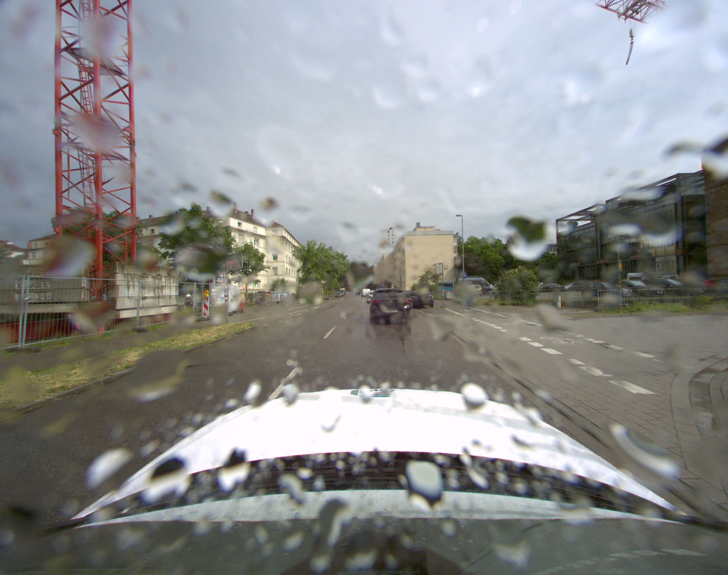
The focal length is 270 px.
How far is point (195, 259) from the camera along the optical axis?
2261cm

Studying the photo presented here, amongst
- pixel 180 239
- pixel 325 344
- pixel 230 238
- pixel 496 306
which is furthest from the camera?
pixel 230 238

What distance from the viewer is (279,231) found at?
203 feet

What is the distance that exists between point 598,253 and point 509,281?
159 ft

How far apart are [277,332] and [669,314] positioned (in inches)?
666

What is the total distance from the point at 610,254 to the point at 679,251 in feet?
37.2

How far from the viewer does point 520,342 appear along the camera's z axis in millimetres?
6856

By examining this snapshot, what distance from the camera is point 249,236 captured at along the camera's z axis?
185ft

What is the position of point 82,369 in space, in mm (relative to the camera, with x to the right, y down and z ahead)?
(-5671, 1620, 5383)

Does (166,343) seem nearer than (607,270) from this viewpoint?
Yes

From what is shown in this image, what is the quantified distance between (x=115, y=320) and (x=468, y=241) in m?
74.1

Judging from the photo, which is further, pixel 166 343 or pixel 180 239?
pixel 180 239

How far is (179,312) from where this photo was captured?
16059mm

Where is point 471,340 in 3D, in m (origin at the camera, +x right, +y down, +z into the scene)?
(2.66, 1.41, 7.10)

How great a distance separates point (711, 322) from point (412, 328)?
397 inches

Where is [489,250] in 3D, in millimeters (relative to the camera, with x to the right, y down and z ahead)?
(33032, -9703, 74455)

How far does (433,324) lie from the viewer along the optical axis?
426 inches

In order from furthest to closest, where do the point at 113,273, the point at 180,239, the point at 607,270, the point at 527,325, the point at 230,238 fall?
the point at 607,270
the point at 230,238
the point at 180,239
the point at 113,273
the point at 527,325

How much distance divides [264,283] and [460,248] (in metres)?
50.9

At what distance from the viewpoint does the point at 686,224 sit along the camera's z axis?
39569 mm

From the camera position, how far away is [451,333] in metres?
8.49

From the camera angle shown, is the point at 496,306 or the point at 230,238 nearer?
the point at 496,306

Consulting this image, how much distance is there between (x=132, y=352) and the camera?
691cm
